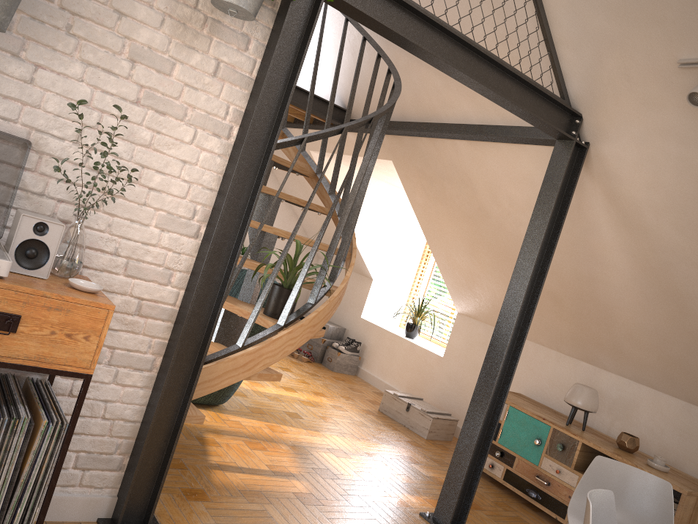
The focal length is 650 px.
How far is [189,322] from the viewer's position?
2680mm

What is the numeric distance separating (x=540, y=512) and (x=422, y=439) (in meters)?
1.21

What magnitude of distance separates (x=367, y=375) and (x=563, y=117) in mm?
4267

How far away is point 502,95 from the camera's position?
10.8ft

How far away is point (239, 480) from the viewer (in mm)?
3515

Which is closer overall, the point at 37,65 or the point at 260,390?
the point at 37,65

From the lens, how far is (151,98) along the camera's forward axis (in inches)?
96.5

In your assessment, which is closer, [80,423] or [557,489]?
[80,423]

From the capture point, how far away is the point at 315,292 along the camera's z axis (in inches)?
136

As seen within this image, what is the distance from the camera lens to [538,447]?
4.67 meters

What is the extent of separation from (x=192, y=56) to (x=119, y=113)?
36 cm

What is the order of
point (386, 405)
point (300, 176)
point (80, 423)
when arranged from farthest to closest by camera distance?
1. point (300, 176)
2. point (386, 405)
3. point (80, 423)

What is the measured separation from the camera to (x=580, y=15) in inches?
129

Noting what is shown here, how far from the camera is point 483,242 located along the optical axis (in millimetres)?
5283

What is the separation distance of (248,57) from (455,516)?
2815mm

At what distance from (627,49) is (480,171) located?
1.65 metres

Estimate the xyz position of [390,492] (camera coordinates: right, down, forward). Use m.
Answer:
(0.26, 1.43, 4.08)

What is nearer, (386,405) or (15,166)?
(15,166)

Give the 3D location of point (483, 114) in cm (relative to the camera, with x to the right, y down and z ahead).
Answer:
(90, -99, 432)

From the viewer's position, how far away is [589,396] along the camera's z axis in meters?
4.65

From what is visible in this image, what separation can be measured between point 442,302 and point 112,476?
17.0 feet

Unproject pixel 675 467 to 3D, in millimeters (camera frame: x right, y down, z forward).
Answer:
(2239, 1405, 4472)

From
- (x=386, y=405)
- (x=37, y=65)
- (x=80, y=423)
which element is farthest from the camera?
(x=386, y=405)
